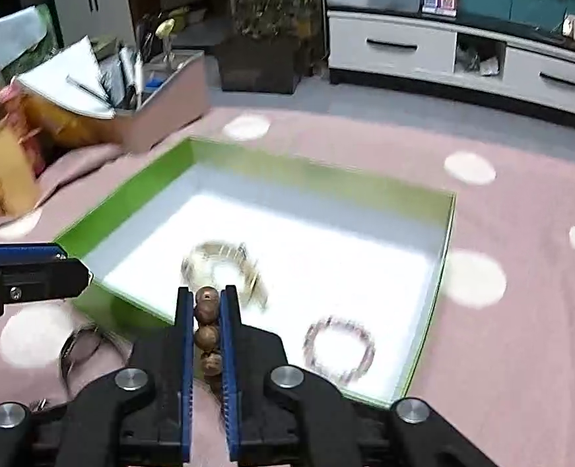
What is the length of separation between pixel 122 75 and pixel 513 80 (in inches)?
66.82

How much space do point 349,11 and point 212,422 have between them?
179.3cm

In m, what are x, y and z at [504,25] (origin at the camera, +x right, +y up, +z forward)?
(1.072, 0.918, 1.535)

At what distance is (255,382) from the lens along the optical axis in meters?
0.084

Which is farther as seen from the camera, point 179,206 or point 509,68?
point 509,68

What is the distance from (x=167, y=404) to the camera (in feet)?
0.249

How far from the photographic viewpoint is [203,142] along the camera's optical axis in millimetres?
406

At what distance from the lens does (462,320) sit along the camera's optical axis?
31.6 centimetres

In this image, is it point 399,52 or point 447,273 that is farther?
point 399,52

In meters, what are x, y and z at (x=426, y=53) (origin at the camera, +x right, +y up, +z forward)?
(0.654, 0.778, 1.626)

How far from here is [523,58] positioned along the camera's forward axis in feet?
4.782

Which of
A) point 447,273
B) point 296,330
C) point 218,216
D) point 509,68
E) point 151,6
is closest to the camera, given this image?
point 296,330

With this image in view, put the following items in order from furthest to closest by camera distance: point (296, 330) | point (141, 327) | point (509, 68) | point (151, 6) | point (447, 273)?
point (151, 6) → point (509, 68) → point (447, 273) → point (296, 330) → point (141, 327)

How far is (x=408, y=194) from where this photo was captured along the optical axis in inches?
13.52

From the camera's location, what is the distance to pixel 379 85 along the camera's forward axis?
1844 millimetres

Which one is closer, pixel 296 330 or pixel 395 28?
pixel 296 330

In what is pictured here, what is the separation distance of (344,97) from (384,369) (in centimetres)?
166.2

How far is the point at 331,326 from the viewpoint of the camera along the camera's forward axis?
1.032 feet

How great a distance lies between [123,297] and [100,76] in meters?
0.440

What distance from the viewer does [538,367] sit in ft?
0.896

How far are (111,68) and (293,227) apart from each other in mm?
360

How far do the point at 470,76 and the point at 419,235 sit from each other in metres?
1.613

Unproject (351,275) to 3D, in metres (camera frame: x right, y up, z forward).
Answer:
(0.057, -0.037, 0.358)
